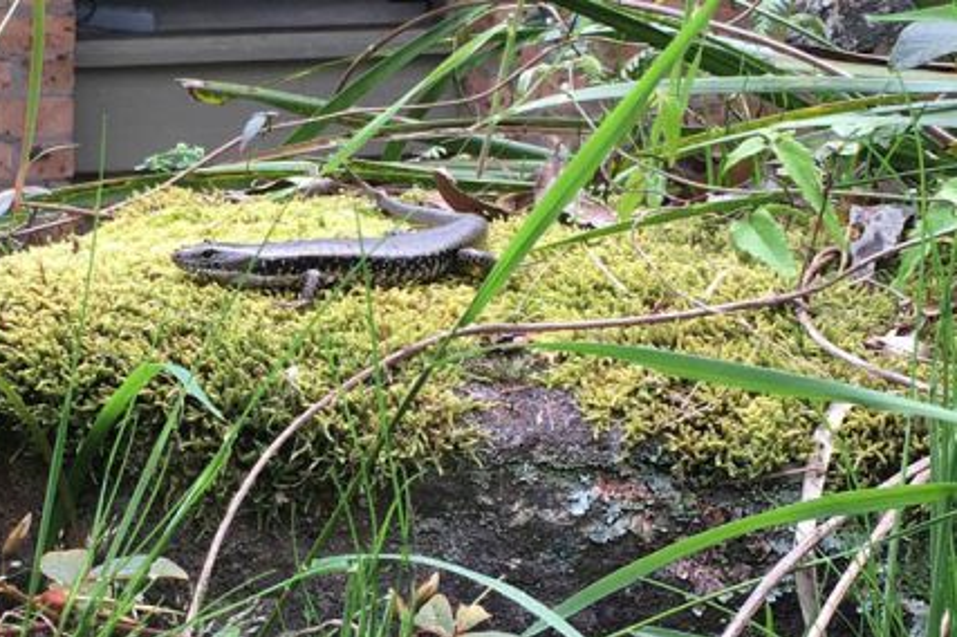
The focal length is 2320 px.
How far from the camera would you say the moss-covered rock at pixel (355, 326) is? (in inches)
50.8
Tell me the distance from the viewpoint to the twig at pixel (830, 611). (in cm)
109.7
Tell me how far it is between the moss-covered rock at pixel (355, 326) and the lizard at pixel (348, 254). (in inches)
6.2
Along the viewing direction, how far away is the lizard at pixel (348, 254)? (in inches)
56.6
